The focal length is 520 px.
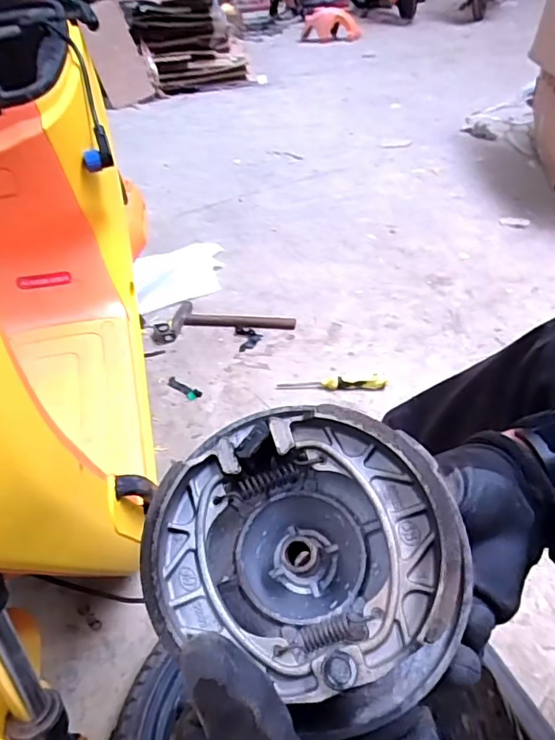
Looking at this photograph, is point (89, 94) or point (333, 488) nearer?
point (333, 488)

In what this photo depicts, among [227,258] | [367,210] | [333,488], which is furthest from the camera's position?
[367,210]

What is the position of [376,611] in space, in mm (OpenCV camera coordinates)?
(34, 85, 180)

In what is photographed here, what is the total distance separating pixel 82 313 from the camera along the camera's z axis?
2.847 feet

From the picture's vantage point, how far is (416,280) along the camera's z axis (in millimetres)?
1325

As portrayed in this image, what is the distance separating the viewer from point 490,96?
95.73 inches

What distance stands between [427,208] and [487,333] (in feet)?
2.219

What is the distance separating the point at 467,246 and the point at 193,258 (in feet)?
2.417

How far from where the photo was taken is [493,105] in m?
2.376

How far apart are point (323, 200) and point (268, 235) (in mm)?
298

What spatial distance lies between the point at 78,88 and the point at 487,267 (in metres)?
1.003

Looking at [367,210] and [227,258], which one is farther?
[367,210]

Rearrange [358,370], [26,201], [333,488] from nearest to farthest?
1. [333,488]
2. [26,201]
3. [358,370]

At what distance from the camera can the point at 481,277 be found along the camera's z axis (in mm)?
1314

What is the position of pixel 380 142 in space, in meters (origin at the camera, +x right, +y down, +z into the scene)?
(0.413, -0.917, 2.246)

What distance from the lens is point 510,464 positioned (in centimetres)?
28.1

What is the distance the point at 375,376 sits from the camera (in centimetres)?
99.6

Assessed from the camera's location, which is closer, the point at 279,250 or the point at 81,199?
the point at 81,199

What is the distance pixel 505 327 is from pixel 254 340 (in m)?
0.519

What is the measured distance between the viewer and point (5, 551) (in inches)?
11.06

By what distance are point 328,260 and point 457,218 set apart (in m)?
0.426

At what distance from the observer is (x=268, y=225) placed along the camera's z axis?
1628 millimetres

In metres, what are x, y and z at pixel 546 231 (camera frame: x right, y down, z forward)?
(0.719, -0.365, 1.500)
